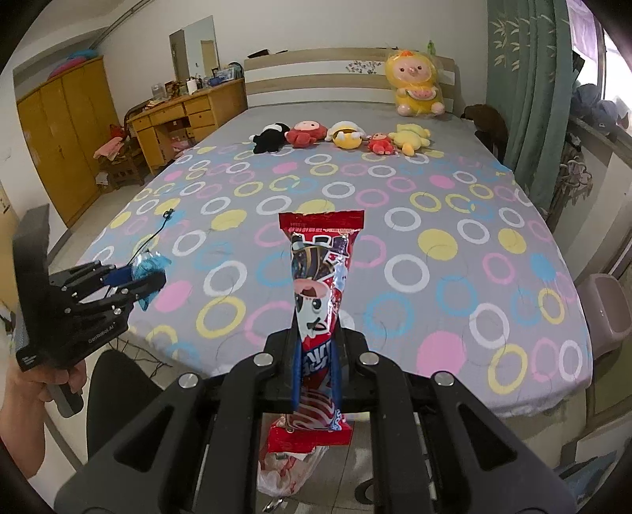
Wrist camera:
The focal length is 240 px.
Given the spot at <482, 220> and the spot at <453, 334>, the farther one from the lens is the spot at <482, 220>.
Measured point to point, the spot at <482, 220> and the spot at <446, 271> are 27.2 cm apart.
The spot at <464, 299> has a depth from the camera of 44.6 cm.
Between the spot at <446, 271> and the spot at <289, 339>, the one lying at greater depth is the spot at <446, 271>.
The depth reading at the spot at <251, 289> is 51.4 cm.
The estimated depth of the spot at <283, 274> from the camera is 53.8 cm.
